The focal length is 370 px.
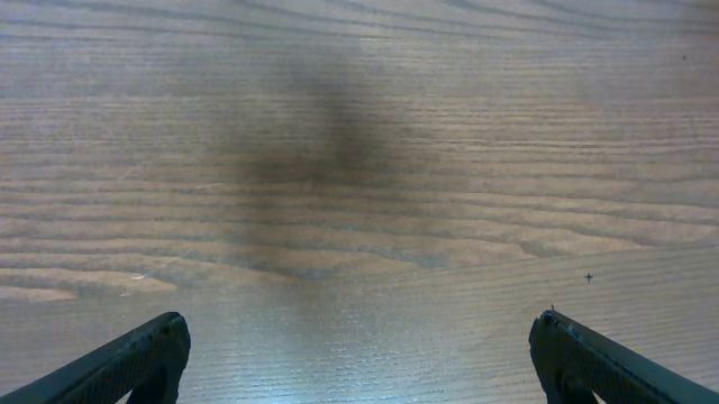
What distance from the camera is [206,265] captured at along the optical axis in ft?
0.790

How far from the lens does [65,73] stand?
0.873 ft

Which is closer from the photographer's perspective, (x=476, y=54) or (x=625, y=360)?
(x=625, y=360)

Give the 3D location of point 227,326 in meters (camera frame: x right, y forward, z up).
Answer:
(-0.086, 0.233, -0.079)

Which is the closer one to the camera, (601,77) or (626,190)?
(626,190)

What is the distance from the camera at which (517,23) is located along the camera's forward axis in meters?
0.323

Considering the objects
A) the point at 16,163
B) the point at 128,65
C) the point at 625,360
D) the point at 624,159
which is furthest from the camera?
the point at 624,159

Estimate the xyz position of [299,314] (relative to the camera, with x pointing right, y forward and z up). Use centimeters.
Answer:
(-4.1, 23.9, -7.4)

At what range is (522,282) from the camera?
0.261m

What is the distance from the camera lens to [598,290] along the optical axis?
0.871 ft

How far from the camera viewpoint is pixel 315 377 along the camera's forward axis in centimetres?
23.0

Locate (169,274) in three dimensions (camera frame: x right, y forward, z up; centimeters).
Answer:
(-12.6, 23.7, -4.7)

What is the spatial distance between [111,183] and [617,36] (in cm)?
43.8

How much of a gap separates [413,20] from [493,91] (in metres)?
0.092

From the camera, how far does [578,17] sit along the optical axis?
13.09 inches

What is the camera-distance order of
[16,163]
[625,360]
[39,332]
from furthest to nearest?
1. [16,163]
2. [39,332]
3. [625,360]

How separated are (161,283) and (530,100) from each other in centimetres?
31.1

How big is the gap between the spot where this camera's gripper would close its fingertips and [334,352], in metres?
0.155

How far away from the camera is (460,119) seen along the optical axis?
29.1 cm

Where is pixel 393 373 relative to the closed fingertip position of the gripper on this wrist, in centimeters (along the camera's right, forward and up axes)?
(2.1, 14.1, -7.7)

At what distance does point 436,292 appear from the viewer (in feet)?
0.828

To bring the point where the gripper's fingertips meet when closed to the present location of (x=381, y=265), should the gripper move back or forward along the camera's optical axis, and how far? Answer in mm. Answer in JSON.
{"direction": "forward", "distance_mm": 158}

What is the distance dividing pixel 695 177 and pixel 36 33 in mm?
534

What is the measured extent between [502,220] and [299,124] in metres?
0.169

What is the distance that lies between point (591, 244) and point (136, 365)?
0.298 meters

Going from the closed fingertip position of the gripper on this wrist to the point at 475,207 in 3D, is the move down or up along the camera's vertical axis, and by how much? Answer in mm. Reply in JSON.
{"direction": "up", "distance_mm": 30}

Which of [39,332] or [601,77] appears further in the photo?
[601,77]
